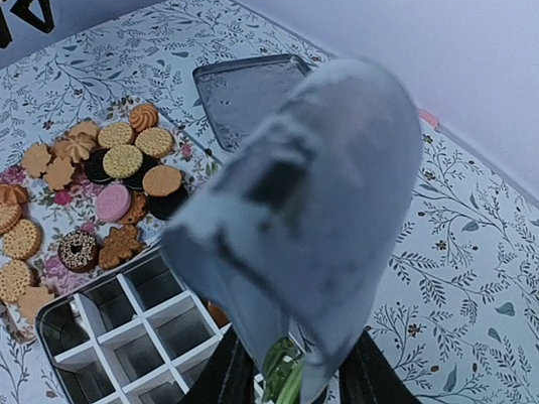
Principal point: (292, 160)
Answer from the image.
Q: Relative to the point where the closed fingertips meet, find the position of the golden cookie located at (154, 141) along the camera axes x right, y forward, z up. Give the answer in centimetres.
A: (-16.7, 29.9, 7.5)
